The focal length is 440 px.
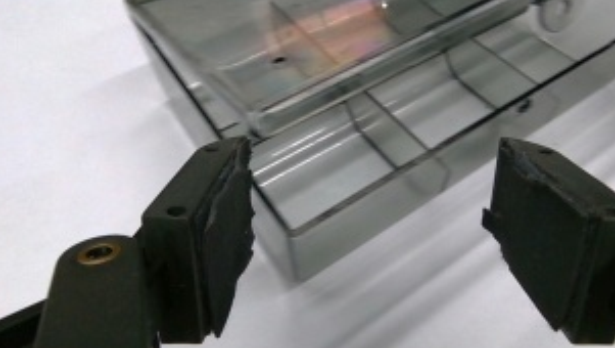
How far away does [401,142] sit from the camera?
0.187m

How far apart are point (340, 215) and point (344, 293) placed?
42mm

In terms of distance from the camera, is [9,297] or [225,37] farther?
[225,37]

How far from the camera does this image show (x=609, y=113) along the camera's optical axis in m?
0.193

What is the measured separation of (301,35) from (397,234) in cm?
10.4

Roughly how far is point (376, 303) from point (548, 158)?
8.2 centimetres

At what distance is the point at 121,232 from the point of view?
17.1 cm

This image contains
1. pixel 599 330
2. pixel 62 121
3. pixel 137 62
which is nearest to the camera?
pixel 599 330

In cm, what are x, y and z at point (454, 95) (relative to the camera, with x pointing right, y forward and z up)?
(6.9, 20.2, 3.7)

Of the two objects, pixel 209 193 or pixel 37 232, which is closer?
pixel 209 193

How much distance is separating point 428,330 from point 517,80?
0.131 metres

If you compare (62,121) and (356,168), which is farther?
(62,121)

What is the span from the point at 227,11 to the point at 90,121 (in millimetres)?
79

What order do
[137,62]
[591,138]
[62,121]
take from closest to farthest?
[591,138], [62,121], [137,62]

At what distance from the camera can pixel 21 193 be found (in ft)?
0.603

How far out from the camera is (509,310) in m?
0.144

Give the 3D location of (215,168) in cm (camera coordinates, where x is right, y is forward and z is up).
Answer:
(-1.8, 8.7, 0.1)

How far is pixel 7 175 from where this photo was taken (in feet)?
0.623

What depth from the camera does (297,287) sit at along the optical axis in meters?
0.154

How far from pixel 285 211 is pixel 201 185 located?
0.299 ft

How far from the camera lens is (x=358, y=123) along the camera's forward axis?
194 millimetres

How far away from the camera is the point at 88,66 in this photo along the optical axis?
0.229 m

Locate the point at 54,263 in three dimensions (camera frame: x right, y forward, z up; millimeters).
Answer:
(-90, 165, -32)
